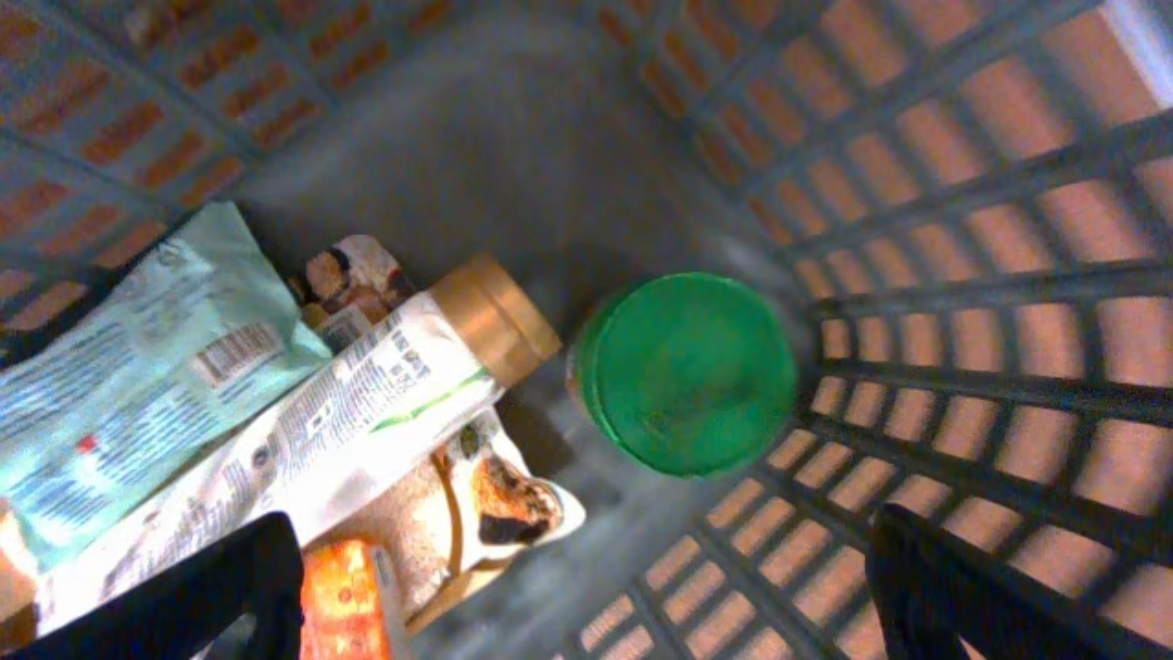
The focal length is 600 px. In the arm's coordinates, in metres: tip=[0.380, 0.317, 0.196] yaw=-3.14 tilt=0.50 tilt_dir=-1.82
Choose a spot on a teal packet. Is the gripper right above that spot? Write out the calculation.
Teal packet: at (193, 347)
Going straight down, the gripper lands at: (533, 420)
Error right in the picture ≈ -0.121 m
Error up in the picture ≈ 0.029 m
Picture right, in the arm's axes = (cos(yaw), sin(yaw)) = (cos(-3.14), sin(-3.14)) = (-1.000, -0.002)
Picture up, in the arm's axes = (-sin(yaw), cos(yaw)) = (0.002, -1.000)
Move = error right × picture right + error up × picture up = -0.121 × (-1.000, -0.002) + 0.029 × (0.002, -1.000) = (0.121, -0.029) m
Target = tip + move = (0.380, 0.317) + (0.121, -0.029) = (0.501, 0.288) m
Distance to move = √(0.121² + (-0.029)²) = 0.124 m
Lined up (within 0.02 m)? 0.124 ≥ 0.02, so no
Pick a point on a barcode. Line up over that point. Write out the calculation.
Barcode: at (246, 347)
Going straight down, the gripper lands at: (533, 420)
Error right in the picture ≈ -0.104 m
Error up in the picture ≈ 0.030 m
Picture right, in the arm's axes = (cos(yaw), sin(yaw)) = (cos(-3.14), sin(-3.14)) = (-1.000, -0.002)
Picture up, in the arm's axes = (-sin(yaw), cos(yaw)) = (0.002, -1.000)
Move = error right × picture right + error up × picture up = -0.104 × (-1.000, -0.002) + 0.030 × (0.002, -1.000) = (0.104, -0.030) m
Target = tip + move = (0.380, 0.317) + (0.104, -0.030) = (0.484, 0.287) m
Distance to move = √(0.104² + (-0.030)²) = 0.108 m
Lined up before moving (within 0.02 m)? 0.108 ≥ 0.02, so no
